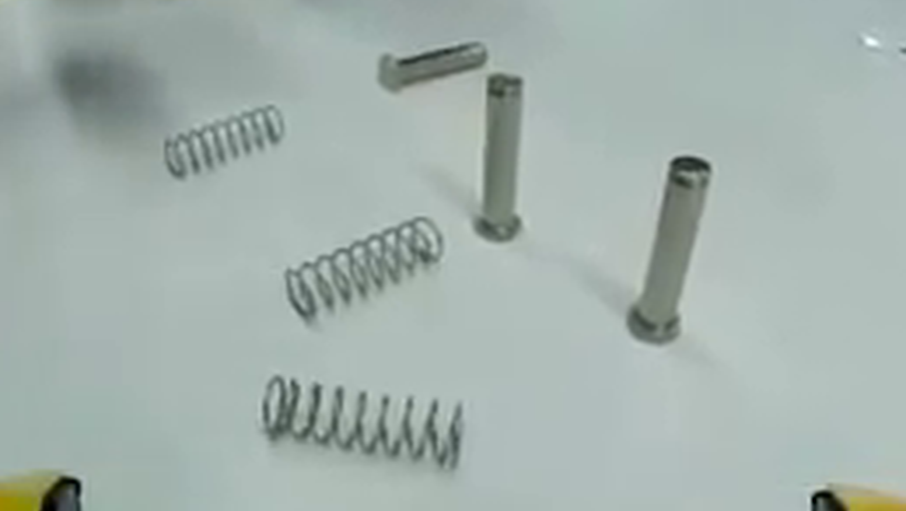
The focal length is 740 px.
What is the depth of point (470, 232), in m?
0.265
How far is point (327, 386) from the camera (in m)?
0.202
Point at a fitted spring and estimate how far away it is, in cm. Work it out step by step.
Position in the image: (211, 145)
Edge pixels: (165, 161), (281, 122)
Size in the image = sqrt((281 - 165)**2 + (161 - 122)**2) = 122 px
True size ~ 5.6 cm
Depth = focal length * true size / size in the image = 740 * 5.6 / 122 = 34.0 cm
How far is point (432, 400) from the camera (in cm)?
19.7
